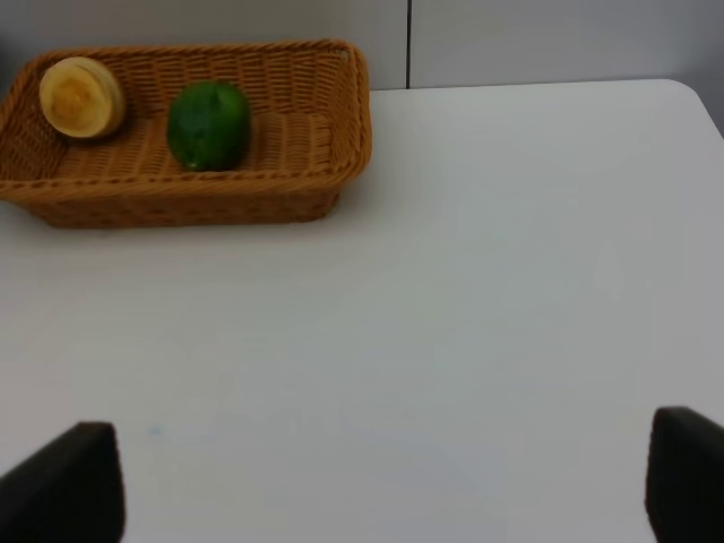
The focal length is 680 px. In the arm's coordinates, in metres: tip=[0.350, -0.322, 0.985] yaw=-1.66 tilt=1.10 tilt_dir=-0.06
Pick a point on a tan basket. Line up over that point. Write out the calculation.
Tan basket: at (283, 192)
Where the gripper would land: below the picture
Gap right in the picture ≈ -0.070 m
Gap up in the picture ≈ 0.309 m
Picture right, in the arm's axes = (cos(yaw), sin(yaw)) = (cos(-1.66), sin(-1.66)) = (-0.089, -0.996)
Picture up, in the arm's axes = (-sin(yaw), cos(yaw)) = (0.996, -0.089)
Move = gap right × picture right + gap up × picture up = -0.070 × (-0.089, -0.996) + 0.309 × (0.996, -0.089) = (0.314, 0.042) m
Goal = tip + move = (0.350, -0.322) + (0.314, 0.042) = (0.664, -0.280) m
Length of the move = √(0.314² + 0.042²) = 0.317 m
Already lined up (within 0.02 m)? 0.317 ≥ 0.02, so no
